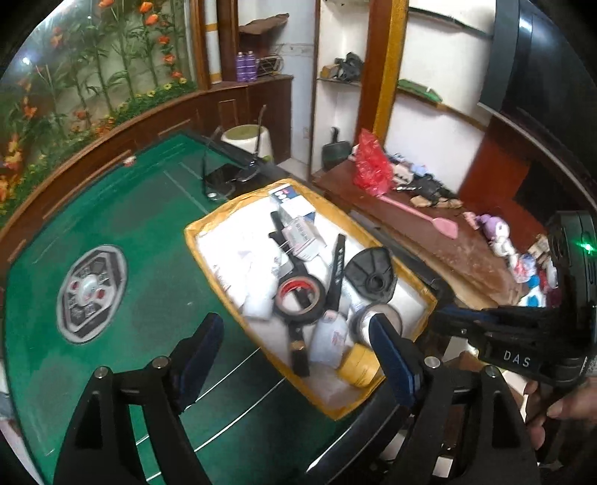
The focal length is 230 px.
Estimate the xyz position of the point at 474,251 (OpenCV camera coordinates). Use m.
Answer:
(0.827, -0.006, 0.831)

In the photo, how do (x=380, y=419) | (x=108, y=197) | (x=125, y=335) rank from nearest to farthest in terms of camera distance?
(x=380, y=419)
(x=125, y=335)
(x=108, y=197)

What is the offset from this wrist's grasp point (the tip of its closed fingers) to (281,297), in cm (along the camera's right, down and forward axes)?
(-1.7, 1.6, 12.3)

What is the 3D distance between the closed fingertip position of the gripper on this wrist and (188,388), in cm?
7.6

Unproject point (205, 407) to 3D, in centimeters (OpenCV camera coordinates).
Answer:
(-10.0, 17.1, 19.6)

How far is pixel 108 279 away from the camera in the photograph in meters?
0.285

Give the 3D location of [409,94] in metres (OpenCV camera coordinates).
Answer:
(0.559, -0.780, 0.840)

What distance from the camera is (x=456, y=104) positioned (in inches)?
28.77

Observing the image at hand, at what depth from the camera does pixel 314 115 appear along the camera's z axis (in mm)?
1156

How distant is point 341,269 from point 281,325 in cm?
9.5

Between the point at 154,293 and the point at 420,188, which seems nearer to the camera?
the point at 154,293

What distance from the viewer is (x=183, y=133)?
0.593 meters

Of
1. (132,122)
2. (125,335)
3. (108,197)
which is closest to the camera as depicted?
(125,335)

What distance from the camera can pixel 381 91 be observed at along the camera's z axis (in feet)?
2.965

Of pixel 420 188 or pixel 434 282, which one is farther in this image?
pixel 420 188

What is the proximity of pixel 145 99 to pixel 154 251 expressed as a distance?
3.956 feet

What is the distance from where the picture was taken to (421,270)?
0.986 ft

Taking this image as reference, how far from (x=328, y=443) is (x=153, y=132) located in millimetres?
1479

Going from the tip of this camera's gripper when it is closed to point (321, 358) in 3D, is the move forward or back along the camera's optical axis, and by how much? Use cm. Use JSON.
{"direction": "forward", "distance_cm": 7.4}

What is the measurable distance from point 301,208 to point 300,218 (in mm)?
31

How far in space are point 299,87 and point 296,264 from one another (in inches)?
61.61

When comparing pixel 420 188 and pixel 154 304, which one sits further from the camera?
pixel 420 188

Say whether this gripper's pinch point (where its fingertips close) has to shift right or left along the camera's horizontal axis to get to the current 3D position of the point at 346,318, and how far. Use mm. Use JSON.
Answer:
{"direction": "right", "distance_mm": 55}

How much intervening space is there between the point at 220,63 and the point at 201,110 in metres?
0.414

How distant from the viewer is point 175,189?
16.49 inches

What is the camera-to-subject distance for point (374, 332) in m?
0.107

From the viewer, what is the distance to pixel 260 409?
0.201 meters
